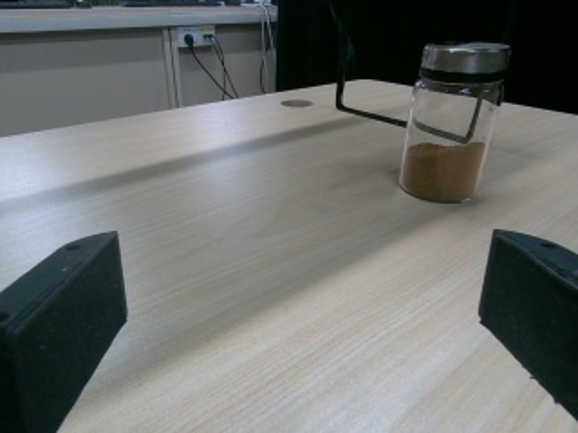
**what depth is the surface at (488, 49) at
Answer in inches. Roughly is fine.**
10 inches.

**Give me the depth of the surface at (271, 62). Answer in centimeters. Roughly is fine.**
190 centimeters.

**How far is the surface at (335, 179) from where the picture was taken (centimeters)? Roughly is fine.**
34 centimeters.

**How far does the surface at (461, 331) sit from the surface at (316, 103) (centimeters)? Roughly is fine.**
46 centimeters.

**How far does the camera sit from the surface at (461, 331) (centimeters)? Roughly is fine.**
18 centimeters.

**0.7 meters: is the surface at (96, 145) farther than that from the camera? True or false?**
False.

